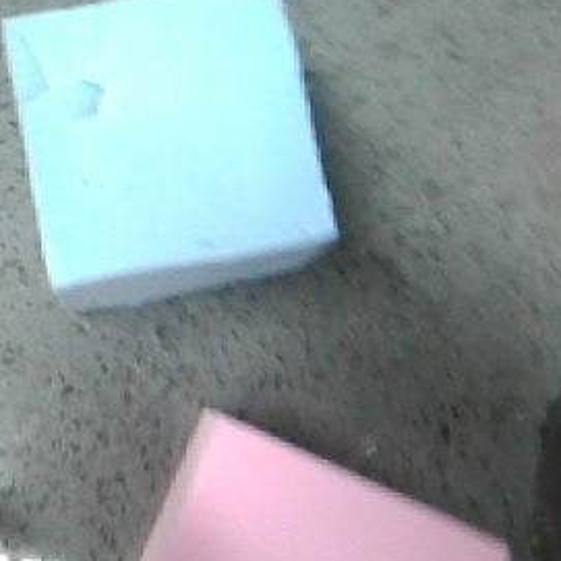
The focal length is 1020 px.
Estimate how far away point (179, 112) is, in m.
0.215
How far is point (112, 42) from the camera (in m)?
0.218
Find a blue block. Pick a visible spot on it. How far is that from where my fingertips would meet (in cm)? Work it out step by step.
Where the fingertips would meet: at (202, 493), depth ≈ 11.7 cm
Blue block: at (162, 102), depth ≈ 21.6 cm
Forward = object depth - fingertip depth = 21.6 - 11.7 = 9.9 cm
Right of the fingertips ≈ -0.6 cm
Down from the fingertips ≈ -5.6 cm
Total distance = sqrt(forward^2 + right^2 + down^2) = sqrt(9.9^2 + (-0.6)^2 + (-5.6)^2) = 11.4 cm
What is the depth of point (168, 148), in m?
0.214
